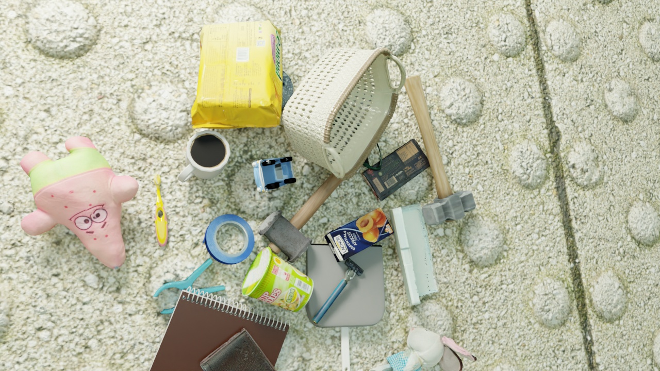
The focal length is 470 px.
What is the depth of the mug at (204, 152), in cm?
86.6
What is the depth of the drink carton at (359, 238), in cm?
96.0
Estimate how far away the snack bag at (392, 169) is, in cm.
102.5
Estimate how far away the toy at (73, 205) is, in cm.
79.9
